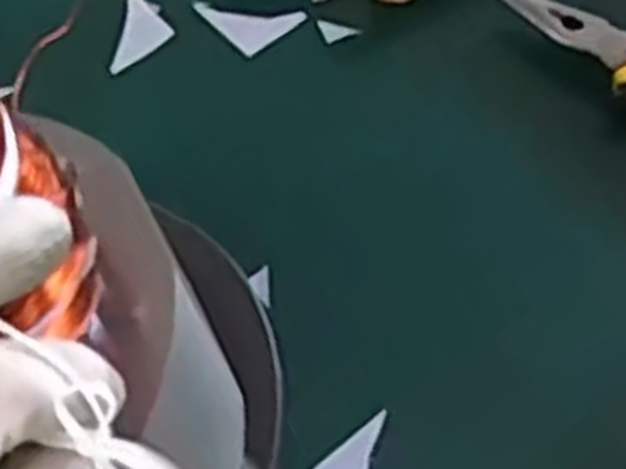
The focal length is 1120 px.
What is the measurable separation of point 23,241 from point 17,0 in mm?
336

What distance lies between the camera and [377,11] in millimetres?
486

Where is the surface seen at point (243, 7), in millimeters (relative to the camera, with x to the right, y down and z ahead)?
(-32, -103, 505)

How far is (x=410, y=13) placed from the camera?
0.485 m

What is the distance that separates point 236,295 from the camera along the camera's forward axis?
15.97 inches

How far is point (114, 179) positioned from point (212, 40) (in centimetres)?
20.7

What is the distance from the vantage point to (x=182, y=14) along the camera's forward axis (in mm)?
506

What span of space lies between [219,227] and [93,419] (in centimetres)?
22.0

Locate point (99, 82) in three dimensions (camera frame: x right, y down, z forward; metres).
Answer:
(-0.093, -0.067, 0.495)

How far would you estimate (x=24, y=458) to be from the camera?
22.8 centimetres

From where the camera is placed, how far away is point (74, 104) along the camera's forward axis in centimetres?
48.8

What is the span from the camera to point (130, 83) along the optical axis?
49.3cm

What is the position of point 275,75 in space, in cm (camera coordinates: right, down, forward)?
(-1.6, -6.9, 48.1)

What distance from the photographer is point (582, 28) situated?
439mm

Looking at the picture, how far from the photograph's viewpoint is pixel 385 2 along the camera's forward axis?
0.485 metres
